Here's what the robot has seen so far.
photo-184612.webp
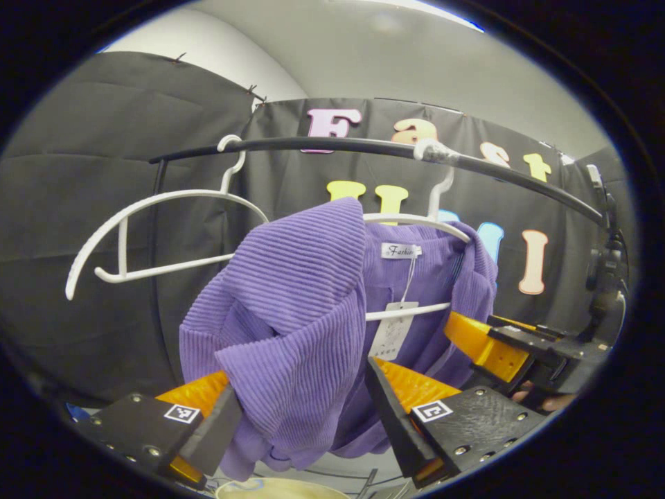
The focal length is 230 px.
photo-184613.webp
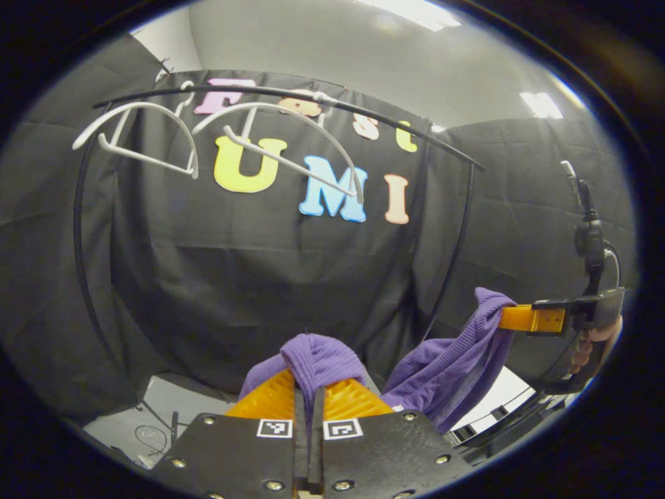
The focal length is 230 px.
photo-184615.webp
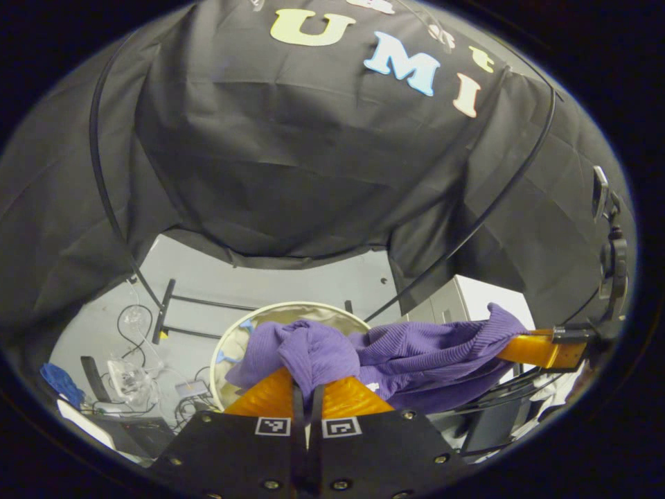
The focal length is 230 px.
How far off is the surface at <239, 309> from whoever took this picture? 88.7 centimeters or so.
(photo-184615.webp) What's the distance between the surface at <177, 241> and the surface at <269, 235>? 50.9 centimeters
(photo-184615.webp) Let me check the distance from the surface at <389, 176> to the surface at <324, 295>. That's roughly 71.3 centimeters.
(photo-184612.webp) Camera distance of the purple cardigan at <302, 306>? Roughly 12.2 centimeters.
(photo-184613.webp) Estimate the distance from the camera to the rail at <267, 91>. Close to 28.8 centimeters.
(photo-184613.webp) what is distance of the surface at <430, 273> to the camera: Close to 117.1 centimeters.
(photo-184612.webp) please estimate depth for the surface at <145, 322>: 67.1 centimeters, roughly.
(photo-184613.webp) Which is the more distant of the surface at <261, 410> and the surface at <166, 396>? The farther one is the surface at <166, 396>.
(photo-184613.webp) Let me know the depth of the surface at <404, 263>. About 125.7 centimeters.
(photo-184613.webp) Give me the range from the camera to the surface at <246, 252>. Roughly 88.2 centimeters from the viewpoint.
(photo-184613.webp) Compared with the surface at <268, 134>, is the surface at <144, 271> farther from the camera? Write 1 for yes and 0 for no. 0
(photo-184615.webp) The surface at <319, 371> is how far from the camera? Maybe 11.1 centimeters.
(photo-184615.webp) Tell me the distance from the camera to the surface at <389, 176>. The surface at <389, 176> sits about 92.4 centimeters away.
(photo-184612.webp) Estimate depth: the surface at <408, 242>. It's about 22.7 centimeters away.
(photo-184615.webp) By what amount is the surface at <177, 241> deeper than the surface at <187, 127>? It's 34.9 centimeters farther away.
